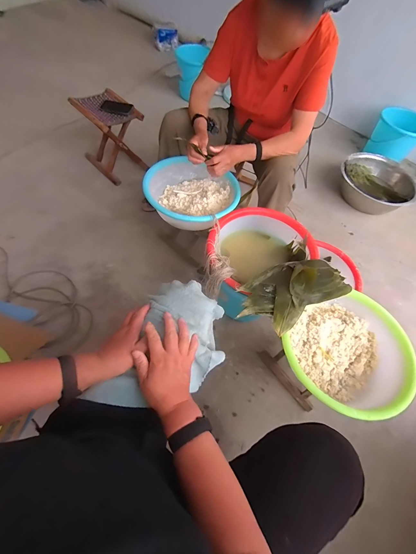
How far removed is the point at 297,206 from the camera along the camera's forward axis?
4.867 feet

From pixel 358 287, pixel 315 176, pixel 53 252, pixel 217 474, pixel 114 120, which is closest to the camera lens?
pixel 217 474

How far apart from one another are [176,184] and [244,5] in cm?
63.7

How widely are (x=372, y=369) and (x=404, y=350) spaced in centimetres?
10.3

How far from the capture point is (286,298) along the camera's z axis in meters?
0.734

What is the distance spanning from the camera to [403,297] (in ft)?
4.117

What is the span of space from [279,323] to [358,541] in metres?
0.690

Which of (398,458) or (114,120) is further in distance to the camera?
(114,120)

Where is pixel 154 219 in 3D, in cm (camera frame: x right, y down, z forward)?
(-30.3, -32.7, 145.2)

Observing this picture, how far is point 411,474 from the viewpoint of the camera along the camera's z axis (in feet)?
2.881

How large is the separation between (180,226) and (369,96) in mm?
1948

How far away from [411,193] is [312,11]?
1.215m

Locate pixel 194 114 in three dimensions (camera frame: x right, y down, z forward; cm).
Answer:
(-5.5, -65.9, 103.2)

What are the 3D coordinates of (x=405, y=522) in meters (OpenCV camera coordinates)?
(0.658, 0.817, 0.848)

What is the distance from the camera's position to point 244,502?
35.5 cm

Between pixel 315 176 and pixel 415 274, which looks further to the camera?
pixel 315 176

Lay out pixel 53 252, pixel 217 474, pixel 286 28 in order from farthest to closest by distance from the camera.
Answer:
pixel 53 252 > pixel 286 28 > pixel 217 474

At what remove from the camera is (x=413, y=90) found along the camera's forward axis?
175.7 centimetres

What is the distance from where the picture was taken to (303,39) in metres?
0.834

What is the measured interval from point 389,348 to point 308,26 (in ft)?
3.340

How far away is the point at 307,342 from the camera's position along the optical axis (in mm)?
757

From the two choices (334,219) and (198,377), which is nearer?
(198,377)

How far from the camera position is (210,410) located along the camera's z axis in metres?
0.902
